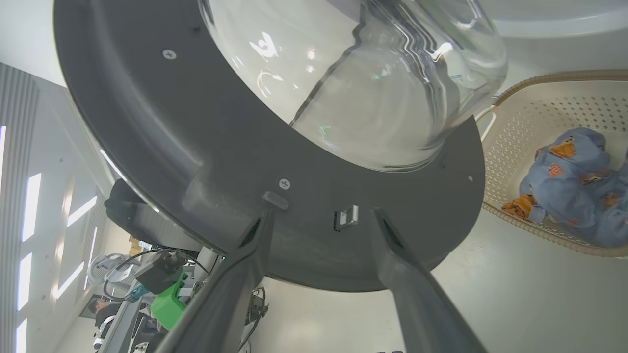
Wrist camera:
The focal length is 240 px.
The camera sees the point at (150,79) at a depth of 123 millimeters.
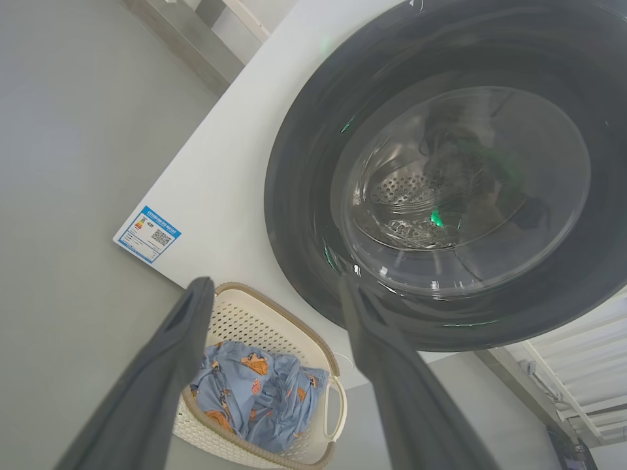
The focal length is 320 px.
The camera sees the point at (130,173) at a depth of 616 millimeters.
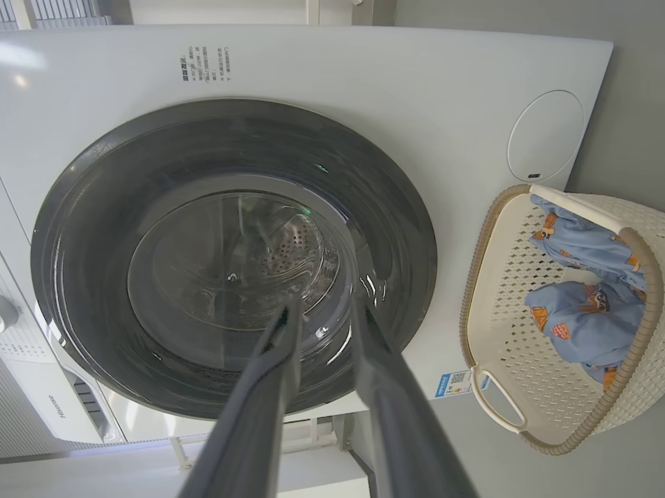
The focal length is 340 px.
The camera sees the point at (445,252) at a depth of 468 millimeters.
